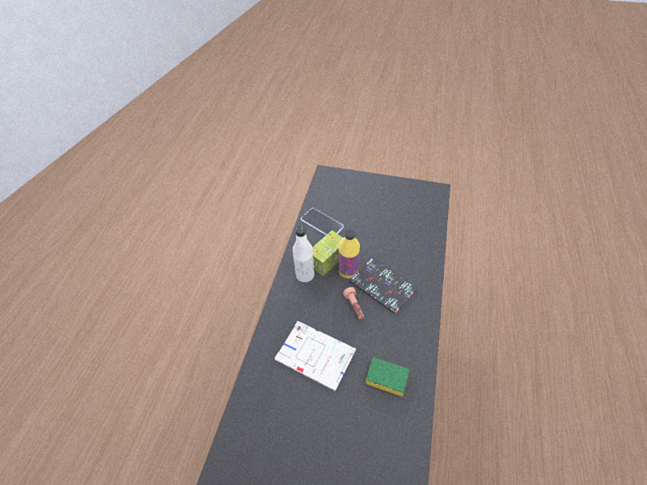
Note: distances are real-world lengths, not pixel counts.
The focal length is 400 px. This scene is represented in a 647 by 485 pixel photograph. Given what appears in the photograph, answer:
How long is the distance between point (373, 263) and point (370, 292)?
0.109 meters

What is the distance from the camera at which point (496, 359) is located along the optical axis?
1.855 metres

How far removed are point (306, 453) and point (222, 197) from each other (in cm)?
183.1

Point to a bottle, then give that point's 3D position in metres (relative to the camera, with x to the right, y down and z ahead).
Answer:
[348,255], at (0.077, 0.038, 1.216)

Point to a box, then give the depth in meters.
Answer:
[326,253], 1.284 meters

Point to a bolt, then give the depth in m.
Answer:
(352, 297), 1.239 m

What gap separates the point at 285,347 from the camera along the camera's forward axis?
1.163 metres

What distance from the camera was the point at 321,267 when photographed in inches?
50.89

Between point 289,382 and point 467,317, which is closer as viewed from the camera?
point 289,382

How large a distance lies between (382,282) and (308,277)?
0.235 m

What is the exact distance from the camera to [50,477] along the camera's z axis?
5.237ft

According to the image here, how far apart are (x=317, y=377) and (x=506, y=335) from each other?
1208mm

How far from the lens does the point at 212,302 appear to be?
2.069 meters

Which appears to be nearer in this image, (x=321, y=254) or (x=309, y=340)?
(x=309, y=340)

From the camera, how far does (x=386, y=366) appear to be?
109.8 centimetres

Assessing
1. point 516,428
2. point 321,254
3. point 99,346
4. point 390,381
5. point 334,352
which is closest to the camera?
point 390,381

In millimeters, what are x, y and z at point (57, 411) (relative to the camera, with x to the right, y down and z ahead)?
(-1153, 733, 1751)

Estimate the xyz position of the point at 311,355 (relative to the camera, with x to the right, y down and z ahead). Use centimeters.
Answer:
(-3.3, 32.0, 114.7)

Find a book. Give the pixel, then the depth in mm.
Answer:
(315,355), 1147 mm

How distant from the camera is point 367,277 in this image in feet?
4.272

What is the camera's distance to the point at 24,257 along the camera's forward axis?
7.463 feet
